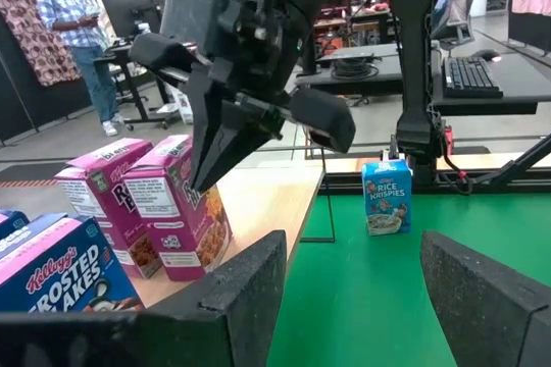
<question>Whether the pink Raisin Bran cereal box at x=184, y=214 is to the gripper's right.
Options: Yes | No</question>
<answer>No</answer>
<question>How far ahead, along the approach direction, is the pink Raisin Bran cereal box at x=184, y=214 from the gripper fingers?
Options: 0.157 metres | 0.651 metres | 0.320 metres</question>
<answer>0.157 metres</answer>
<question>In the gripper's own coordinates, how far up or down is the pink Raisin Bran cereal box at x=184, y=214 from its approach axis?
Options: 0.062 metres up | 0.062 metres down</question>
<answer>0.062 metres down</answer>
